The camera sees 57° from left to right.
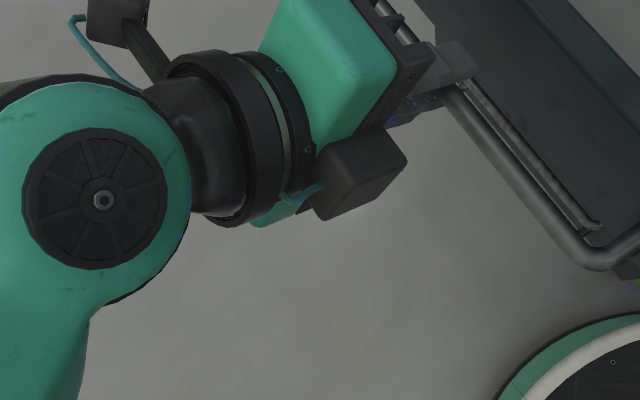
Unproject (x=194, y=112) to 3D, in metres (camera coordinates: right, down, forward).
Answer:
(-0.041, -0.028, 0.189)

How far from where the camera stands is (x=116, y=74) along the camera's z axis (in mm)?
239

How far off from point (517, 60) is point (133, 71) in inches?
41.22

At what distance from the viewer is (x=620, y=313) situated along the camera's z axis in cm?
86.5

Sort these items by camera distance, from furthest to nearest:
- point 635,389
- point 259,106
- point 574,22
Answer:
point 635,389 → point 574,22 → point 259,106

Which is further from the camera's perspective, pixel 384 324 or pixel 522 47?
pixel 384 324

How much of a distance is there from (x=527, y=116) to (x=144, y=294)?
0.929 m

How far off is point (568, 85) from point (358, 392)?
83.4cm

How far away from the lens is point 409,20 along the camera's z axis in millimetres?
1098

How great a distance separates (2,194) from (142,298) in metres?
1.016

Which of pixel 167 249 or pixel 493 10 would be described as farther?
pixel 493 10

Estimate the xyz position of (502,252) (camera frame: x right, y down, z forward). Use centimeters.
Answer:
(31.0, 8.9, 99.3)

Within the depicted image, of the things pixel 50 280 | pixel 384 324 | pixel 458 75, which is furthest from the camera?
pixel 384 324

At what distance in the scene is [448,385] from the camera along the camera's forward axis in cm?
97.4

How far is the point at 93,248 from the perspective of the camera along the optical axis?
0.164 metres

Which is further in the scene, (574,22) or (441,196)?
(441,196)

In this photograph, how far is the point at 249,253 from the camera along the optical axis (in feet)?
3.562

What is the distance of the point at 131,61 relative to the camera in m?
1.209

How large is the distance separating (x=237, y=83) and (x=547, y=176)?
0.550 meters

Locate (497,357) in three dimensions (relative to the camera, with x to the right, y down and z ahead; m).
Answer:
(0.294, 0.261, 0.966)

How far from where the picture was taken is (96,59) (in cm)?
24.2

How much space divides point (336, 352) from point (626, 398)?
47.6 centimetres

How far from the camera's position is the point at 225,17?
1.181m
